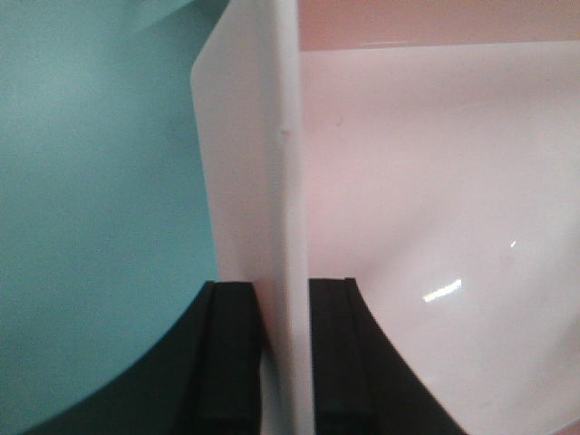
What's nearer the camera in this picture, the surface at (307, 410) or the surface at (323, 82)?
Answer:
Going with the surface at (307, 410).
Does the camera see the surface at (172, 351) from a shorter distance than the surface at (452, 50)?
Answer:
Yes.
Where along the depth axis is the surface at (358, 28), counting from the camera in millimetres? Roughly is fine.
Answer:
It's 187 mm away.
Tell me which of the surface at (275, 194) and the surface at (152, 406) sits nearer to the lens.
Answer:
The surface at (152, 406) is closer to the camera.
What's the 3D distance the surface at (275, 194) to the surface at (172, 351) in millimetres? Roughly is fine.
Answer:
Roughly 34 mm.
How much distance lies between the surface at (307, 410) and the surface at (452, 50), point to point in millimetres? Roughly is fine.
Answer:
Around 191 mm.
